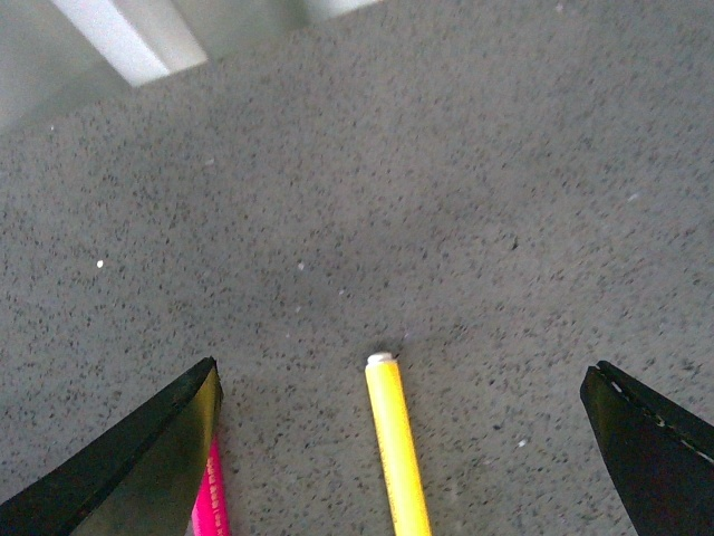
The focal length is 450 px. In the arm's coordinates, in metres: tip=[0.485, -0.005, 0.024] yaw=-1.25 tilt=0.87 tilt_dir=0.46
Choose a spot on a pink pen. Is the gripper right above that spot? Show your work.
Pink pen: at (209, 516)
Going straight down, the gripper lands at: (413, 401)
Error right in the picture ~ -0.093 m
Error up in the picture ~ -0.052 m
Picture right, in the arm's axes = (cos(yaw), sin(yaw)) = (cos(-1.25), sin(-1.25)) = (0.315, -0.949)
Picture up, in the arm's axes = (-sin(yaw), cos(yaw)) = (0.949, 0.315)
Move = error right * picture right + error up * picture up = -0.093 * (0.315, -0.949) + (-0.052) * (0.949, 0.315) = (-0.079, 0.072) m
New position = tip + move = (0.485, -0.005) + (-0.079, 0.072) = (0.406, 0.067) m
Distance to move = sqrt((-0.079)**2 + 0.072**2) = 0.107 m
Lined up (within 0.02 m)? 0.107 >= 0.02, so no
